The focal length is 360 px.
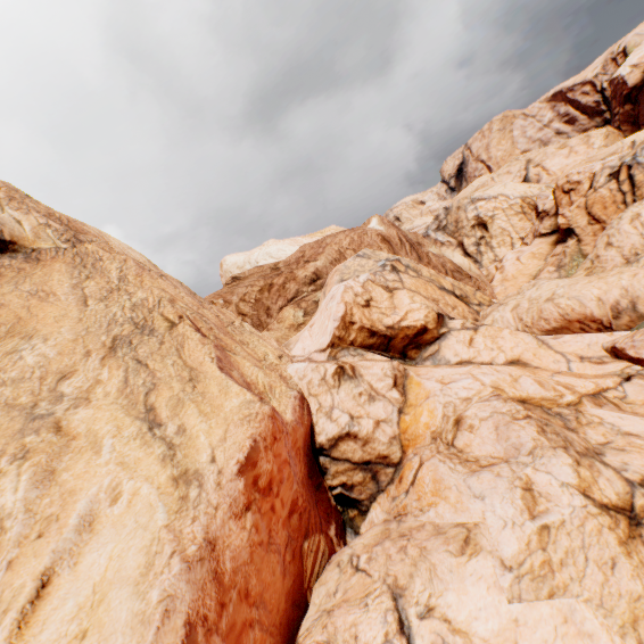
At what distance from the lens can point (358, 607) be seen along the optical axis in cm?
788

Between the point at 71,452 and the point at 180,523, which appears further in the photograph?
the point at 71,452

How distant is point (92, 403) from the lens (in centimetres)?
799

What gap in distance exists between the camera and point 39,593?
4959 millimetres

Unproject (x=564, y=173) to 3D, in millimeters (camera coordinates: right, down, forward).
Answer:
(35137, -21509, 52243)

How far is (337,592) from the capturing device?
344 inches

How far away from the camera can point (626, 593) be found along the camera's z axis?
21.7ft

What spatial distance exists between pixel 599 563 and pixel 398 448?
17.7 feet

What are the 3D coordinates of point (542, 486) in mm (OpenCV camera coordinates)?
(4765, 3551, 7949)

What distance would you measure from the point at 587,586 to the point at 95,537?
8.62 m

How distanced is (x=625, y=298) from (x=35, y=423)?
662 inches

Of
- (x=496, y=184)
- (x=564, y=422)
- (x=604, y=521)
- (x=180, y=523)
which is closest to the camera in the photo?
(x=180, y=523)

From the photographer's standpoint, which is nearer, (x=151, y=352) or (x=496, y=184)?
(x=151, y=352)

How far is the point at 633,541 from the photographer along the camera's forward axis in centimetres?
707

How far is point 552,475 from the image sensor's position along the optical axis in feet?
26.4

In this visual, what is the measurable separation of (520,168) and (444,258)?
45053 mm

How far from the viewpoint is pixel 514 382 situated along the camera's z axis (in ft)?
36.5

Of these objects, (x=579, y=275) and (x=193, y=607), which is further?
(x=579, y=275)

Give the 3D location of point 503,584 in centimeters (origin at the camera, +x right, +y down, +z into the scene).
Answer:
(355, 512, 722)

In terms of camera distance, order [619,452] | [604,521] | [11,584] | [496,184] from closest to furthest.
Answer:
[11,584] < [604,521] < [619,452] < [496,184]

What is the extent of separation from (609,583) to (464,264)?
89.4 feet

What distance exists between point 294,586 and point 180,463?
14.8 feet

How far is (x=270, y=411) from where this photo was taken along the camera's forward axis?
8.25 m
